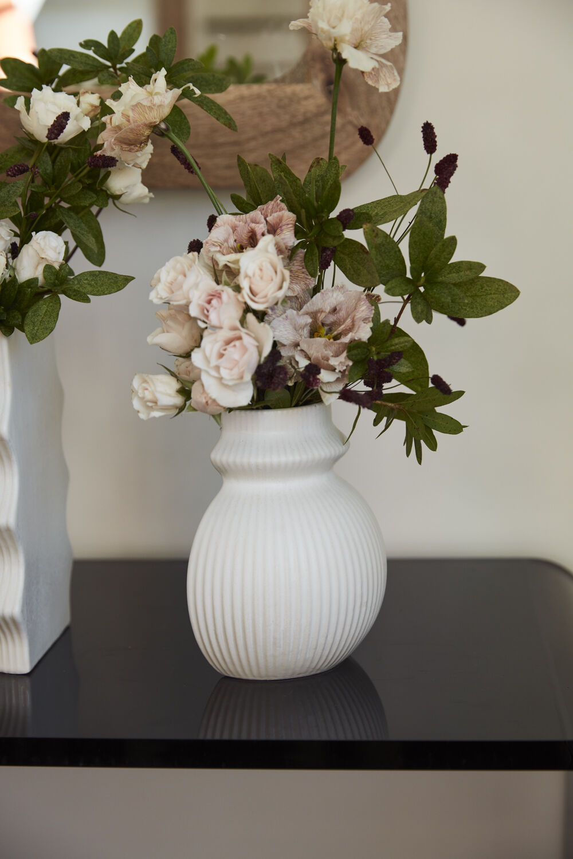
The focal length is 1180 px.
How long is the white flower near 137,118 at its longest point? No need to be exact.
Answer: 3 in
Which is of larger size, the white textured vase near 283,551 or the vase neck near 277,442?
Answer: the white textured vase
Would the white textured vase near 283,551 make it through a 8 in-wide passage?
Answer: yep
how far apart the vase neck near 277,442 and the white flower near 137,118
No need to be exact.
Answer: 10 in
